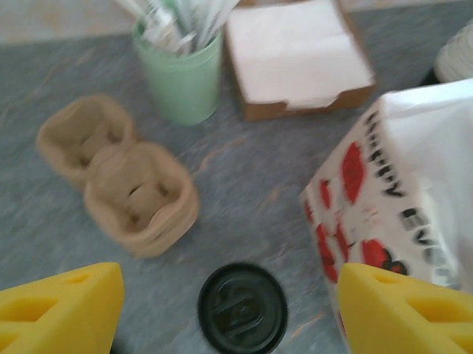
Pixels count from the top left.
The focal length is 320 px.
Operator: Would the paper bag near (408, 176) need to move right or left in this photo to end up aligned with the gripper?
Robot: left
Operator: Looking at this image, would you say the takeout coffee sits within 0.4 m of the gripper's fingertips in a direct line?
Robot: yep
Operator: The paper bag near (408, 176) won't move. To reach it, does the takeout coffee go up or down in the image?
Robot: up
